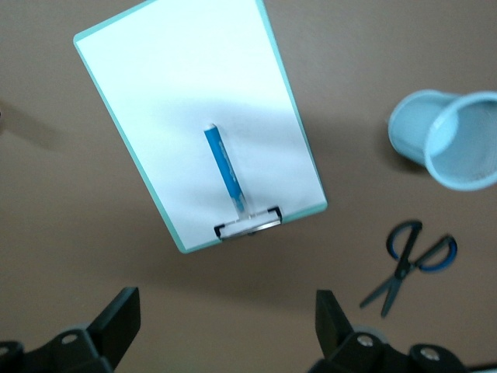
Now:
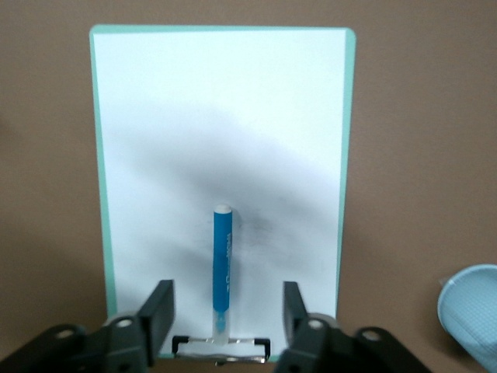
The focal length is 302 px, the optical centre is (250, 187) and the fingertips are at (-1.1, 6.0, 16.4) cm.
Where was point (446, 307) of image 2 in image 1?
[395, 136]
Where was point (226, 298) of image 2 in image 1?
[236, 186]
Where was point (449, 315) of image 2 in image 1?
[398, 142]
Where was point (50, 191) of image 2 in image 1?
[98, 162]
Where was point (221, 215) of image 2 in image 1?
[209, 131]
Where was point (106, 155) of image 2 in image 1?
[121, 124]
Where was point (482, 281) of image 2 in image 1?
[413, 109]
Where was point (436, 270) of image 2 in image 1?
[380, 112]
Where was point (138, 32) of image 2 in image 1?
[103, 27]
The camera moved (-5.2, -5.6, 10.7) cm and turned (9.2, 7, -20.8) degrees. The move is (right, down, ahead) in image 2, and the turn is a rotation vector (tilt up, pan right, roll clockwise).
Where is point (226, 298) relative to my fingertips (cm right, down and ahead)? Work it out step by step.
Match in image 1: (236, 186)
Lens distortion: small
Corrected for the turn = (236, 186) rotated by (-9.2, -7, 20.8) degrees = (191, 222)
Shift in y = 222 - 298 = -76 px
Pixels from centre = 222 - 187 = 35 px
Depth = (focal length * move down - pixels from centre * move ahead) / shift = (302 * (-5.6) - 35 * 10.7) / (-76) = (-1691.2 - 374.5) / (-76) = -2065.7 / (-76) = 27.2 cm
Right of the camera = (x - centre x) * depth / focal length = (226 - 250) * 27.2 / 302 = -2.2 cm
Down from the camera = (y - centre y) * depth / focal length = (298 - 187) * 27.2 / 302 = 10.0 cm
Offset = (right, down, depth) - fingertips = (-2.2, 10.0, 27.2) - (-1.1, 6.0, 16.4) = (-1.1, 4.0, 10.8) cm
Between the fingers? no
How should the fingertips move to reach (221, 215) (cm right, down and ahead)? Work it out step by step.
Match in image 1: (209, 131)
Lens distortion: small
Corrected for the turn = (209, 131) rotated by (-9.2, -7, 20.8) degrees = (187, 161)
Shift in y = 161 - 215 = -54 px
Pixels from centre = 161 - 187 = -26 px
Depth = (focal length * move down - pixels from centre * move ahead) / shift = (302 * (-5.6) - (-26) * 10.7) / (-54) = (-1691.2 - (-278.2)) / (-54) = -1413 / (-54) = 26.2 cm
Right of the camera = (x - centre x) * depth / focal length = (221 - 250) * 26.2 / 302 = -2.5 cm
Down from the camera = (y - centre y) * depth / focal length = (215 - 187) * 26.2 / 302 = 2.4 cm
Offset = (right, down, depth) - fingertips = (-2.5, 2.4, 26.2) - (-1.1, 6.0, 16.4) = (-1.4, -3.6, 9.8) cm
Between the fingers? no
